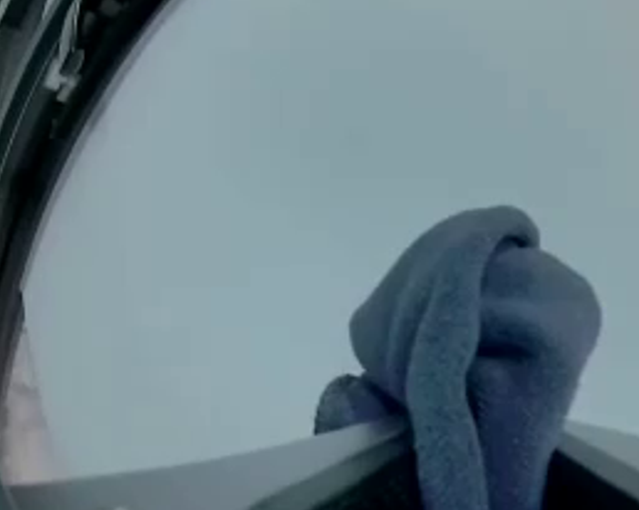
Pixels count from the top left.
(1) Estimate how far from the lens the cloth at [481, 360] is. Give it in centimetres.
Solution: ~8 cm
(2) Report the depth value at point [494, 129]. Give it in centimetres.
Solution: ~12 cm
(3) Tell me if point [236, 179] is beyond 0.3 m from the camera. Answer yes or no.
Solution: no
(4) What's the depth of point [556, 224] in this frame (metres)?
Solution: ~0.11 m
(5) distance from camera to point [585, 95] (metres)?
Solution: ~0.10 m
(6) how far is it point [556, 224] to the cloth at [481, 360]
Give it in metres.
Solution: ~0.06 m
